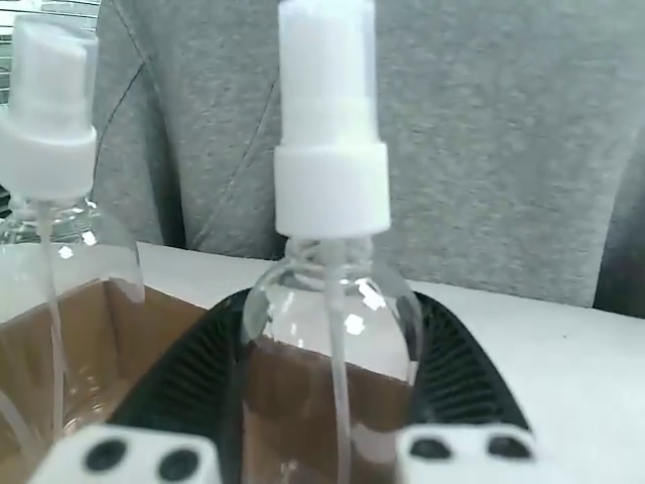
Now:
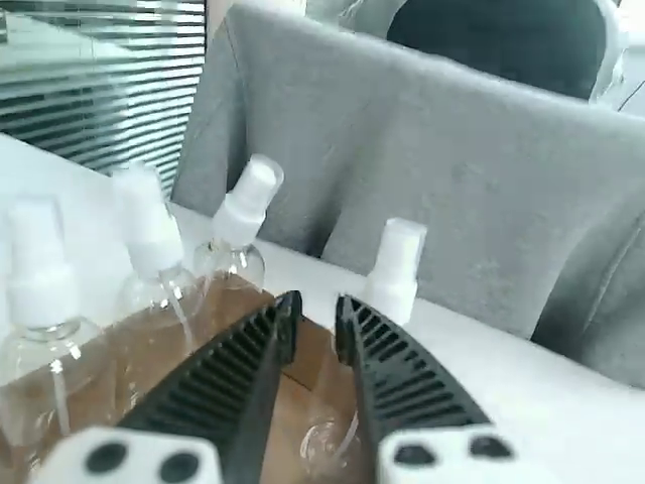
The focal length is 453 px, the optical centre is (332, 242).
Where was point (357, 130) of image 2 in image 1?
hidden
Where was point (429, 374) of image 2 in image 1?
on the gripper
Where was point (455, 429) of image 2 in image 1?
on the gripper
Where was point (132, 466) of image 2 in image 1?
on the gripper
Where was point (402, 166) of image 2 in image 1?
hidden
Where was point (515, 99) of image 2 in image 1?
out of view
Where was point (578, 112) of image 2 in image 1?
out of view
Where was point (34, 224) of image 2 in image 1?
out of view
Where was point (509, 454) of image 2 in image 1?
on the gripper
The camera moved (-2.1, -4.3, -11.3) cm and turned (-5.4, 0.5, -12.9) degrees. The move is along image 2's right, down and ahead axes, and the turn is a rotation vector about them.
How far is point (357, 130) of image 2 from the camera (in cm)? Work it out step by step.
In image 1: hidden, so can't triangulate
Depth by eye: about 41.8 cm
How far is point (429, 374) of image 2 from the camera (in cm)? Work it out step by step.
In image 1: it moves with the camera, so can't triangulate
Depth by eye: about 9.3 cm
